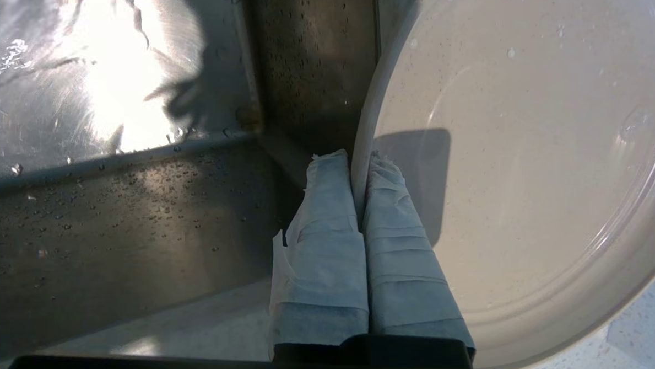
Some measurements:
how far the spot at (190, 26) from the spot at (119, 27)
(in mm)
=> 51 millimetres
what is distance of the spot at (248, 25) to the camera
(in mm)
=> 289 millimetres
how far away is the spot at (229, 130) from the camera in this shot
(in mm)
=> 305 millimetres
Need depth of the spot at (119, 27) from the camera. (in mm)
=> 261 millimetres
I want to know how far the spot at (107, 164) is from the camera. (in mm)
=> 277 millimetres
Calculate the distance from the spot at (229, 130) to the spot at (107, 164). (in mm)
=> 100 millimetres
the depth at the spot at (261, 41) (mm)?
=> 291 millimetres
Give the depth of the spot at (190, 26) relative to the camera. (in mm)
=> 277 millimetres
